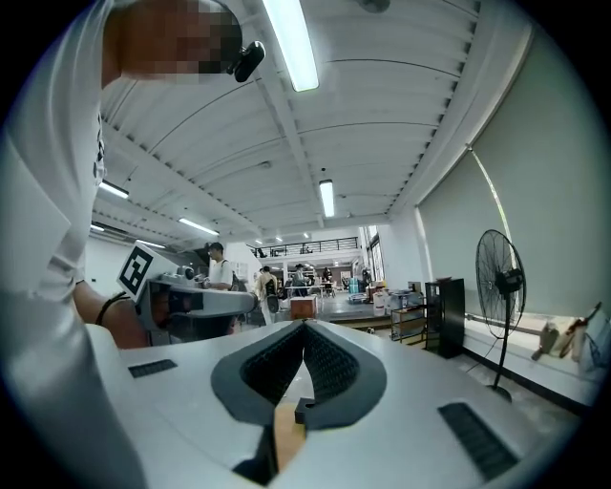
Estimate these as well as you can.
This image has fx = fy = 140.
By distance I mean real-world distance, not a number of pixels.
The straight-line distance between the point at <412, 196> and the point at <191, 162> is 4.06 m.
From the camera's viewpoint, the farther of the point at <191, 162> and the point at <390, 160> is the point at <390, 160>.
Out of the point at <411, 222> and the point at <430, 236>, the one further from the camera is the point at <411, 222>.
The point at <417, 221> lies at roughly 2.64 m from the camera.
In this image, the depth of the point at <412, 196> is roughly 2.56 m.
